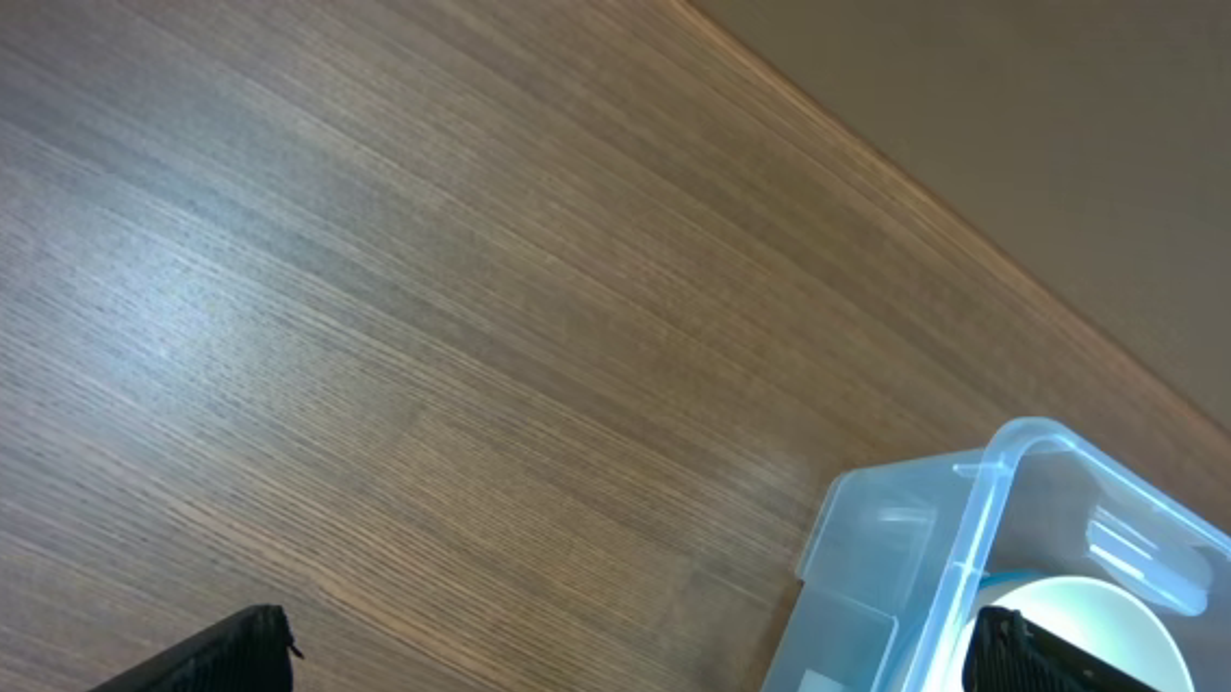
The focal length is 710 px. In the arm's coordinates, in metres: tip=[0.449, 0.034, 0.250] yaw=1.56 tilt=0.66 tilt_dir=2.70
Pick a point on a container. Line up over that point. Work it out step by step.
Container: pixel (1030, 506)
Going straight down, the gripper lands at: (465, 531)
Error right in the picture ≈ 0.256 m
Error up in the picture ≈ 0.014 m
Picture right, in the arm's axes = (cos(yaw), sin(yaw)) = (cos(1.56), sin(1.56)) = (0.011, 1.000)
Picture up, in the arm's axes = (-sin(yaw), cos(yaw)) = (-1.000, 0.011)
Move = error right * picture right + error up * picture up = 0.256 * (0.011, 1.000) + 0.014 * (-1.000, 0.011) = (-0.011, 0.256) m
New position = tip + move = (0.449, 0.034) + (-0.011, 0.256) = (0.438, 0.290) m
Distance to move = sqrt((-0.011)^2 + 0.256^2) = 0.256 m
Lined up to begin with (within 0.02 m)? 0.256 >= 0.02, so no
